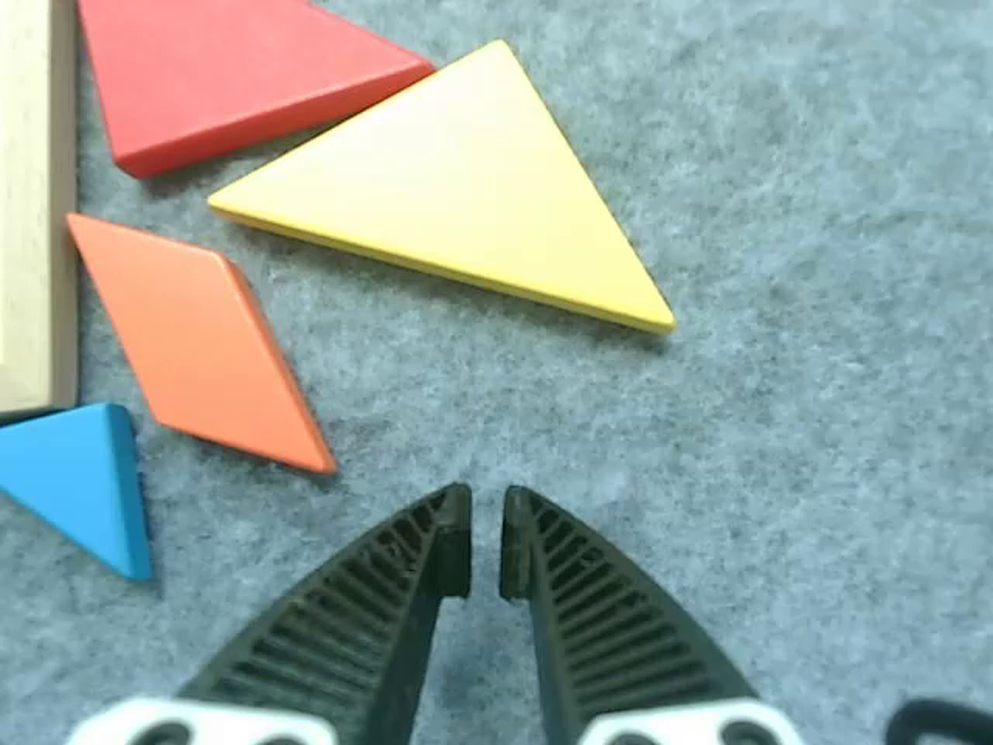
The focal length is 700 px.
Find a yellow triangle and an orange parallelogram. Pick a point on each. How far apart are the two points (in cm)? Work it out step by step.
Yellow triangle: pixel (467, 194), depth ≈ 13.7 cm
Orange parallelogram: pixel (194, 342), depth ≈ 13.4 cm
Offset across the image ≈ 5.9 cm
Depth offset = 13.7 − 13.4 = 0.3 cm
Total distance = √(offset across the image² + depth offset²) = √(5.9² + 0.3²) = 5.9 cm
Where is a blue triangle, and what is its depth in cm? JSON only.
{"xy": [78, 483], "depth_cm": 13.1}
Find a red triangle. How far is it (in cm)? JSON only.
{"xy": [216, 69], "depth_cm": 14.2}
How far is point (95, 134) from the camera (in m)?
0.151
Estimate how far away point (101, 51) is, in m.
0.143
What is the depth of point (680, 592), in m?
0.133
